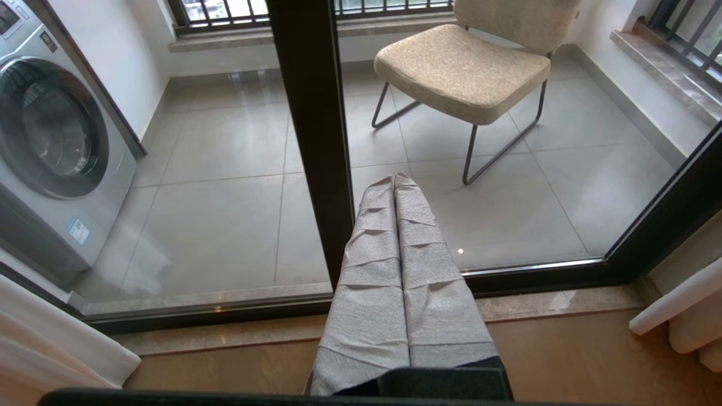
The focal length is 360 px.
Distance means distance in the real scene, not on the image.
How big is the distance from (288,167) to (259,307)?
598 mm

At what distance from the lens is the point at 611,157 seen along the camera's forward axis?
56.41 inches

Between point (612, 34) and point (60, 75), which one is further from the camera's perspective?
point (612, 34)

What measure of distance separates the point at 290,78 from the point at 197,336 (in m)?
0.911

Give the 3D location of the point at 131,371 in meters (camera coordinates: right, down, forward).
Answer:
(-0.674, 0.442, 1.065)

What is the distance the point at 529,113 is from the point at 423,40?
1.935ft

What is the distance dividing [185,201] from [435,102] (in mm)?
995

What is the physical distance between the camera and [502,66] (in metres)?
1.275

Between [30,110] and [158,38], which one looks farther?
[158,38]

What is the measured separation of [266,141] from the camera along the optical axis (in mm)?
1593

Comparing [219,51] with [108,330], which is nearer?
[108,330]

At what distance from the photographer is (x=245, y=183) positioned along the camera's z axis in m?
1.440

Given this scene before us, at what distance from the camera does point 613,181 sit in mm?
1357

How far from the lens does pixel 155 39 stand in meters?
1.556

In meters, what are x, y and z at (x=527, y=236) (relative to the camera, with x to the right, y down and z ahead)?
(0.547, 0.066, 1.237)

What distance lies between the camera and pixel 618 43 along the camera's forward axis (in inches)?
57.60

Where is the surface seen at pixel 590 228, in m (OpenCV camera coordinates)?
(0.763, 0.038, 1.243)

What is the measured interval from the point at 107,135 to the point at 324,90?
3.708ft

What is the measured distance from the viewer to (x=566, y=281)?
1142 mm

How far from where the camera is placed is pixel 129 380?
106.4 centimetres
